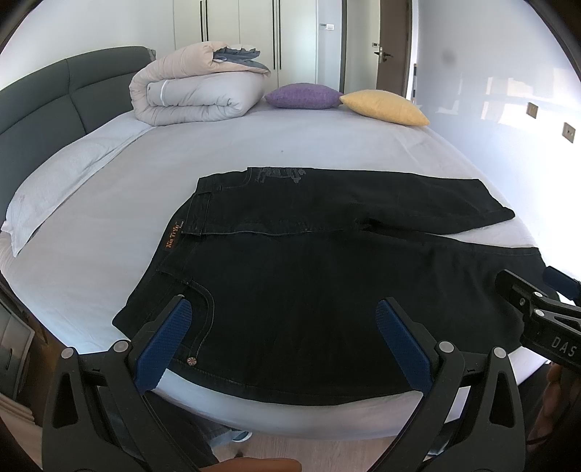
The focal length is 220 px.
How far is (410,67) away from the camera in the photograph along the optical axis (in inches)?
94.23

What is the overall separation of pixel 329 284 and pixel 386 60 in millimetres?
3357

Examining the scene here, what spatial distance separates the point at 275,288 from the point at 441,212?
0.312m

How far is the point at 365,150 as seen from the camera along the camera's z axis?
1.926 feet

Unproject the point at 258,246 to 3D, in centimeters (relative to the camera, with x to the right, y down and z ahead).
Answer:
(-3.7, 1.4, 29.4)

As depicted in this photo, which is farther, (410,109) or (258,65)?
(258,65)

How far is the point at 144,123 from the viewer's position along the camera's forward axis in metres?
1.080

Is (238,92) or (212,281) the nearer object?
(212,281)

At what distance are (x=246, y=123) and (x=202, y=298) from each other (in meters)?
0.822

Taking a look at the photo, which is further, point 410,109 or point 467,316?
point 410,109

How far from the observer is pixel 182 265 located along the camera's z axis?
275mm

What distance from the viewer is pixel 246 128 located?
78.7 centimetres

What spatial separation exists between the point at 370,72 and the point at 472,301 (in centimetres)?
398.8

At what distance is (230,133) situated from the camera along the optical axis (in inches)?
29.89

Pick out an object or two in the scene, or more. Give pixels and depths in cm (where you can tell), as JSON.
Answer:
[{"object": "white-sheeted bed", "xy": [254, 153], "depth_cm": 59.5}, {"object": "grey headboard", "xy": [54, 109]}, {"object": "yellow cushion", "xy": [384, 108], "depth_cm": 80.3}, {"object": "folded duvet", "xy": [196, 90], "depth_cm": 87.0}, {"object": "purple cushion", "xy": [303, 96], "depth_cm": 96.4}]

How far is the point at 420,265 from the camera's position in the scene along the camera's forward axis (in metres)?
0.253

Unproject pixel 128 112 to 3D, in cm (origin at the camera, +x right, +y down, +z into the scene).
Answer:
(-115.2, -89.6, 113.3)

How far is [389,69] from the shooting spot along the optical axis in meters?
2.253
